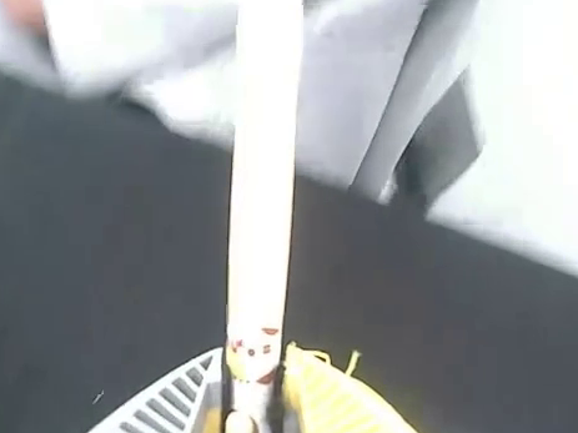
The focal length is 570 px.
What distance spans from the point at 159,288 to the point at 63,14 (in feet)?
0.825

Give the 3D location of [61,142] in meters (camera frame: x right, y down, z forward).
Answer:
(-0.154, -0.050, 0.381)

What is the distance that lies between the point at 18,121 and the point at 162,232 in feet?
0.400

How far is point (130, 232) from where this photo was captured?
367 mm

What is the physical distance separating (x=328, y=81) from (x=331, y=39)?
0.112ft

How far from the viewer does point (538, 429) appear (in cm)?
42.3

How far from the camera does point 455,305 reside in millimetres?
456

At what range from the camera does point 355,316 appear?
0.408m

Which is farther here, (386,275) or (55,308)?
(386,275)

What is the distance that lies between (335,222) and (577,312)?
9.58 inches

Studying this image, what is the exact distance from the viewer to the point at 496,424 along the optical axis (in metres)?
0.410

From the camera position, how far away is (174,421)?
0.097 metres

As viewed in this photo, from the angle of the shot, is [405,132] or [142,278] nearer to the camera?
[142,278]

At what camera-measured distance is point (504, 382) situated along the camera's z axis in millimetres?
435

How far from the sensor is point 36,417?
287mm

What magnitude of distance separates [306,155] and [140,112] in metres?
0.146

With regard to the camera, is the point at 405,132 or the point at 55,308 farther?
the point at 405,132

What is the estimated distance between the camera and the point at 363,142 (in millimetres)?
521

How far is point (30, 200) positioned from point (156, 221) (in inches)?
3.11

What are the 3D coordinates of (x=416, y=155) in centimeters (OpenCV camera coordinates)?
(13.6, -6.5, 61.2)

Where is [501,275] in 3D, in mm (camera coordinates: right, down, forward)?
(183, 51, 499)
